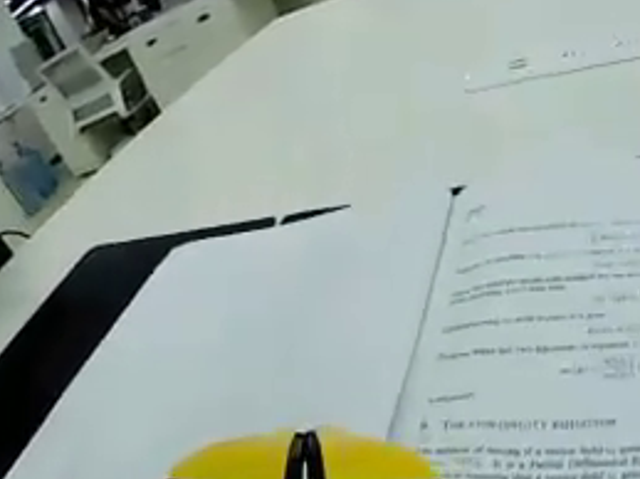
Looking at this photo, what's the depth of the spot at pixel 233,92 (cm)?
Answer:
About 60.4 centimetres
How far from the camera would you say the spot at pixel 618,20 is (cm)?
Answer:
About 33.2 centimetres
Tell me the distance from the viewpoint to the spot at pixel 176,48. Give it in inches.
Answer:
About 98.4 inches
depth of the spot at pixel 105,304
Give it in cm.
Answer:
About 30.5 centimetres
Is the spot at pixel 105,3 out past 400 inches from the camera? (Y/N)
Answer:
N
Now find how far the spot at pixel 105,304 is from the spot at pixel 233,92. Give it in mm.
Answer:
About 372 millimetres
